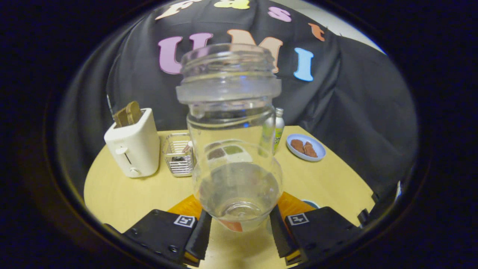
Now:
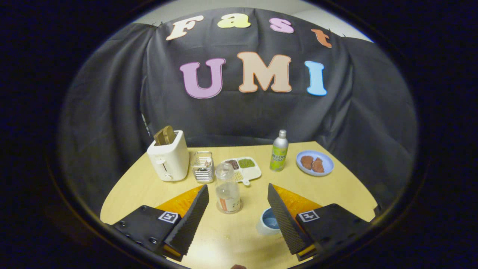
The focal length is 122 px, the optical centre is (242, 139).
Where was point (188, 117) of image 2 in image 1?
[160, 96]
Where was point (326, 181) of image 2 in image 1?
[321, 167]
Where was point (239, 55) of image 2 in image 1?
[229, 31]
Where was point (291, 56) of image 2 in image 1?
[283, 41]
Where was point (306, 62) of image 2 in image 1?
[296, 49]
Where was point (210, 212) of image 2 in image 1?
hidden
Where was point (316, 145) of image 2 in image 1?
[301, 130]
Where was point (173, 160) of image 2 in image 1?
[138, 148]
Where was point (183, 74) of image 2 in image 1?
[160, 49]
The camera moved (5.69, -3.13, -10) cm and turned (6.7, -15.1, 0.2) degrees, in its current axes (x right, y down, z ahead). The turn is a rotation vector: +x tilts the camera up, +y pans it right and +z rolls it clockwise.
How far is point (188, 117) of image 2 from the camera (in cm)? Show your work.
In image 1: (160, 96)
Lens distortion: too large to triangulate
Depth by eye ≈ 71.0 cm
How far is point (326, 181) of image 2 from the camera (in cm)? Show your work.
In image 1: (321, 167)
Lens distortion: too large to triangulate
Depth by eye ≈ 36.8 cm
